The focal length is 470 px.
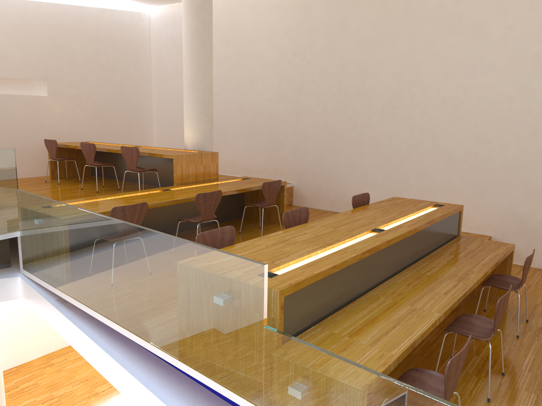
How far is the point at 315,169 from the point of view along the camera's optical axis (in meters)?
7.59

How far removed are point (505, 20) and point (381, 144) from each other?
2.16 m

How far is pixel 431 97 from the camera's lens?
20.7ft

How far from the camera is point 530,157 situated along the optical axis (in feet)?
18.6

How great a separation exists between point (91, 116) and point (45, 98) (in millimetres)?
890

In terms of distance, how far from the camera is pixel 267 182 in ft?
18.6

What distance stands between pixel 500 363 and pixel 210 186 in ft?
12.1

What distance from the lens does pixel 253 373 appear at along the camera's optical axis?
7.92 feet

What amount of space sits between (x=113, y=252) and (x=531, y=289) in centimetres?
432

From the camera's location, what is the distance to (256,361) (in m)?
2.39

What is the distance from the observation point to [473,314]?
340 centimetres

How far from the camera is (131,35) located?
927 cm

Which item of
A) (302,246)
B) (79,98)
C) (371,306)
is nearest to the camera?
(371,306)

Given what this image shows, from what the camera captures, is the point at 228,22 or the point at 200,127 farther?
the point at 228,22

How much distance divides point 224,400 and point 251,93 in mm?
6078

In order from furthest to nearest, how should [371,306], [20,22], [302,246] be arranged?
[20,22] > [302,246] > [371,306]

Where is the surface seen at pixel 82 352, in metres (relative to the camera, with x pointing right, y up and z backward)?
(-1.48, -1.18, -3.68)

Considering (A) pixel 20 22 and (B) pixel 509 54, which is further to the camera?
(A) pixel 20 22

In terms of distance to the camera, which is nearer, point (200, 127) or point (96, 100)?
point (200, 127)

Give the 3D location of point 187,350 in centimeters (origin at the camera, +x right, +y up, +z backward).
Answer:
(-50, -88, -280)

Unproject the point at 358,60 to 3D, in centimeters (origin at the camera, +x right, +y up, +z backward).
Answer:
(128, 209, -688)

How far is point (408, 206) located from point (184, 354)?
9.24 ft

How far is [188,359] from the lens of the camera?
280cm
